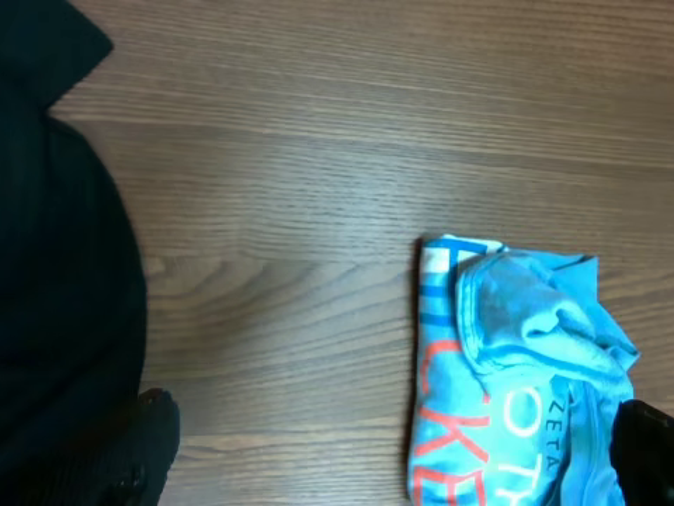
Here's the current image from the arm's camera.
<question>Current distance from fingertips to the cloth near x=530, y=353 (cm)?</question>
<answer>About 23.7 cm.</answer>
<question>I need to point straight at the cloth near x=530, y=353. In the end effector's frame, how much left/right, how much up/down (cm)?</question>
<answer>Right by 9.0 cm and down by 12.6 cm.</answer>
